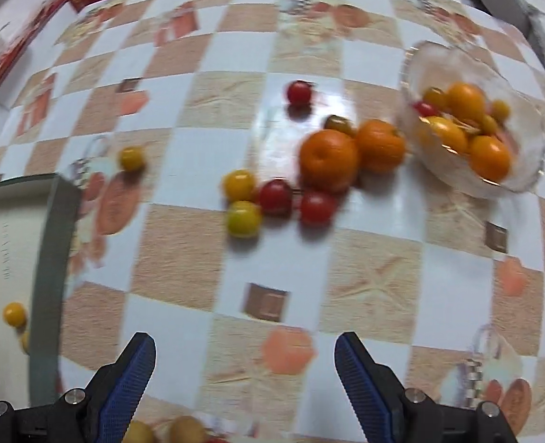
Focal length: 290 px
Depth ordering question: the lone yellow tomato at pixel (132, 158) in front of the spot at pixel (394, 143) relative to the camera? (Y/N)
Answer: N
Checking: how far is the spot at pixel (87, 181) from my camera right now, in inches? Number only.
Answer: 8.3
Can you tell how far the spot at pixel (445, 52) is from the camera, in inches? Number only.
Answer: 6.7
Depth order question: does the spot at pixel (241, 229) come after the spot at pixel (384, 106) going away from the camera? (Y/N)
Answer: N
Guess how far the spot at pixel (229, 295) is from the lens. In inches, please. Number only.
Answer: 6.8
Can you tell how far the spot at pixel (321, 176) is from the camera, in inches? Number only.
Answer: 6.5
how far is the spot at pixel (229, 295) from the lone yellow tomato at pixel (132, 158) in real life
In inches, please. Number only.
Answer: 4.8
